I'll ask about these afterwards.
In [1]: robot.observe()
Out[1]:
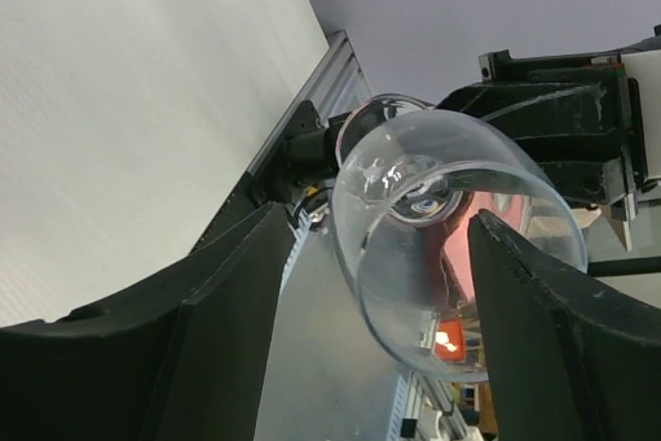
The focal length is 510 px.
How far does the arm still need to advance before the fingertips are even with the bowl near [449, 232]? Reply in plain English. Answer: Along where the gripper points, the separation between its tips and the bowl near [449, 232] is 0.011m.
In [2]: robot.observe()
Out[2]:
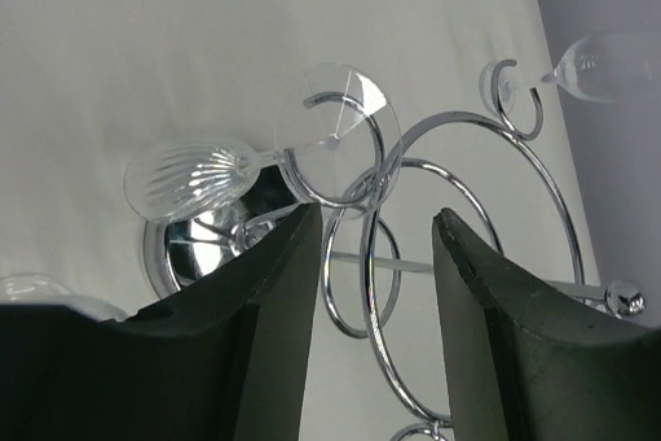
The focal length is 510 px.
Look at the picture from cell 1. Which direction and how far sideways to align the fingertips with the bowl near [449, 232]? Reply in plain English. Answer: The side offset from the fingertips to the bowl near [449, 232] works out to 0.026m right.
